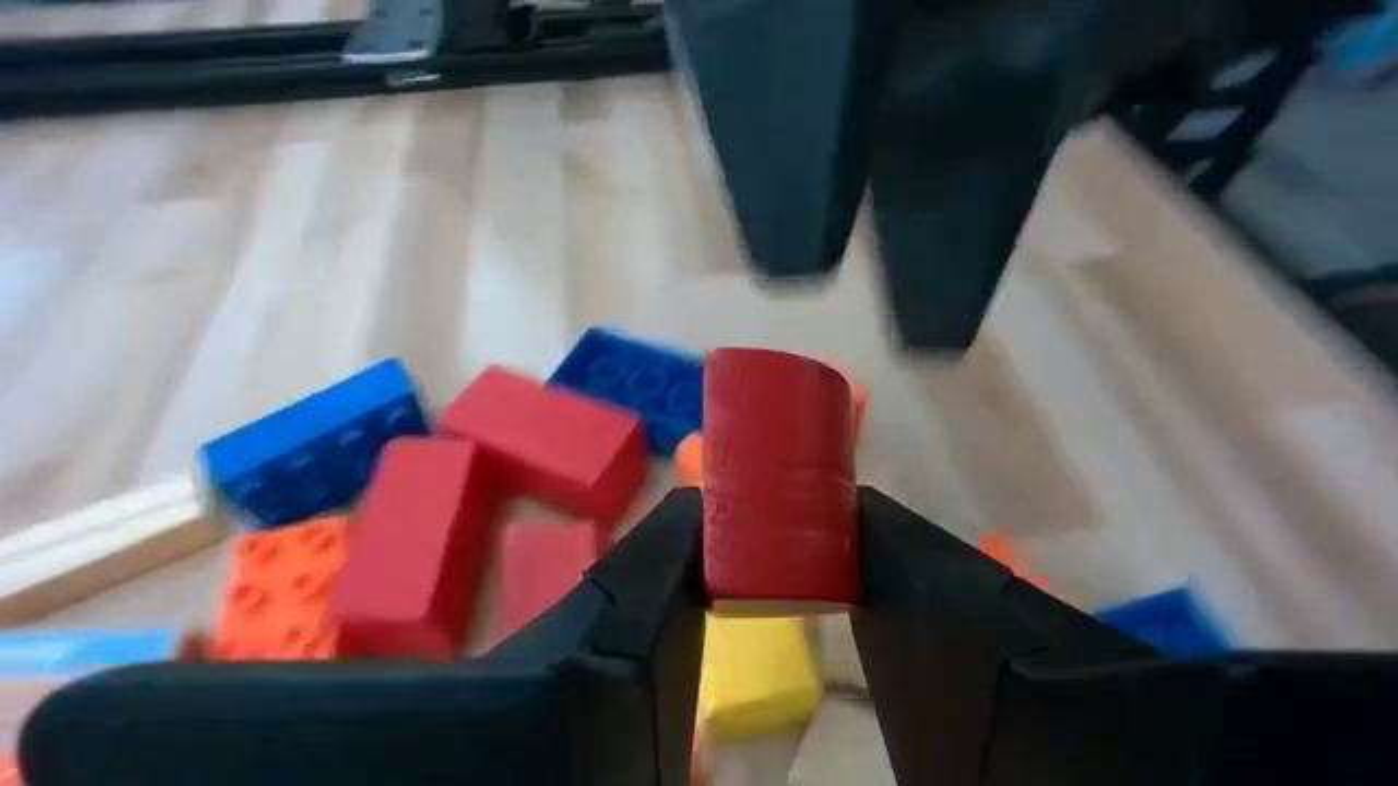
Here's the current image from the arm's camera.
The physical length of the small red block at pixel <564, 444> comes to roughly 7cm.
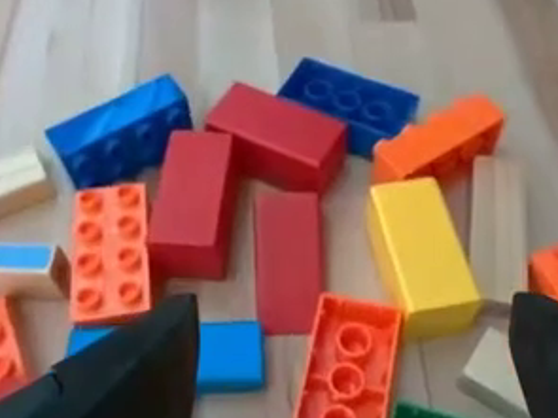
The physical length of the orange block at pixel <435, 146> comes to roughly 7cm.
